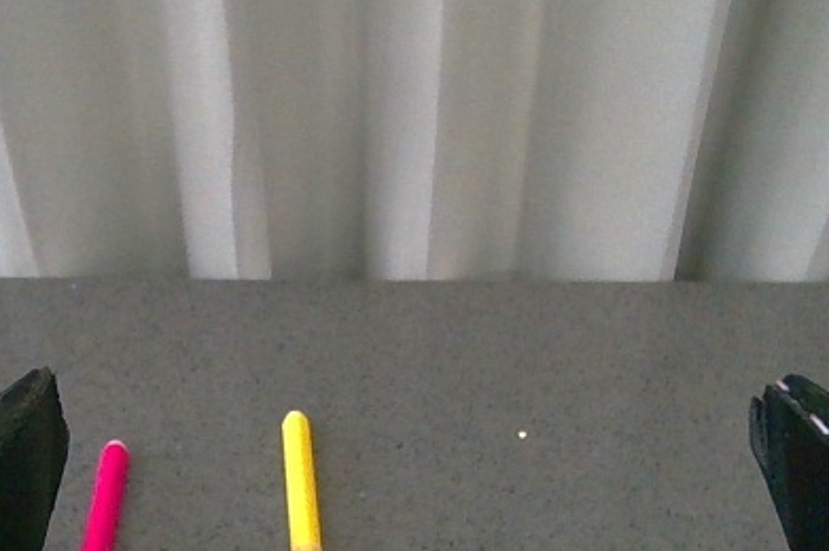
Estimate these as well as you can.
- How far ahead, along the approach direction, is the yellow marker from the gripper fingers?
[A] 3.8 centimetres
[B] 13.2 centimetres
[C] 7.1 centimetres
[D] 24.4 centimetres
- D
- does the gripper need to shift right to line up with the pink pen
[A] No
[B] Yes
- A
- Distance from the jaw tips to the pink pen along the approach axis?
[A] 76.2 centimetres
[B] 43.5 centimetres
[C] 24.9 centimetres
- C
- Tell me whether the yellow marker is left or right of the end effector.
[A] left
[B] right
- A
